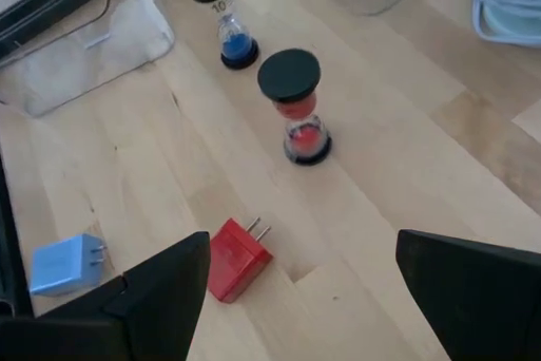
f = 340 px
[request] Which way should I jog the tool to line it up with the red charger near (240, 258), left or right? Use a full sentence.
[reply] Horizontally, the red charger near (240, 258) is offset from the gripper to the left.
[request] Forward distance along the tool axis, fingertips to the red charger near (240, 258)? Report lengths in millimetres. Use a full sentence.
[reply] Measured along the approach axis, the fingertips are short of the red charger near (240, 258) by 145 mm.
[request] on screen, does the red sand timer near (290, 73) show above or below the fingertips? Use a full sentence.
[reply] The red sand timer near (290, 73) appears above the fingertips in the 2D image.
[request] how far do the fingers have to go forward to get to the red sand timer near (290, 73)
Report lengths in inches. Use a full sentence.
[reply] Only counting the approach direction, the red sand timer near (290, 73) is forward of the fingertip plane by 6.5 in.
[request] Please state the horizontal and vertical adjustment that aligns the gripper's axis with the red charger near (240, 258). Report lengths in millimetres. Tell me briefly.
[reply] Shift 39 mm left and 94 mm down.
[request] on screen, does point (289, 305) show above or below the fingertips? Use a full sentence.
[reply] In the picture, point (289, 305) is below the fingertips.
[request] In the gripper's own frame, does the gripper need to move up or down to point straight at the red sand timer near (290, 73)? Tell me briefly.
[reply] It's up in the gripper's frame.
